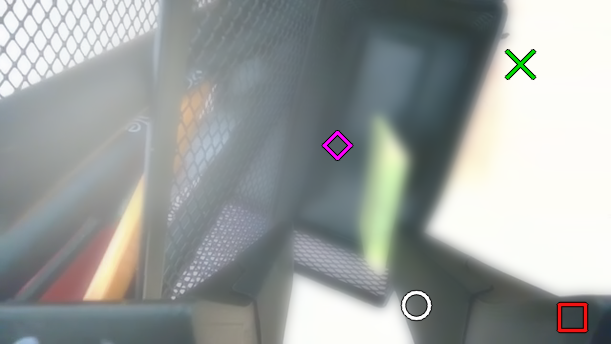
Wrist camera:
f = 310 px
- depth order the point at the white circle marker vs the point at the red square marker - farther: The point at the white circle marker.
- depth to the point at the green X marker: 4.4 inches.
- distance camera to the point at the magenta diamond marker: 5.5 inches.
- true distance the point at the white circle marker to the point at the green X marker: 3.7 inches.
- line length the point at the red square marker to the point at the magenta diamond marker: 4.3 inches.
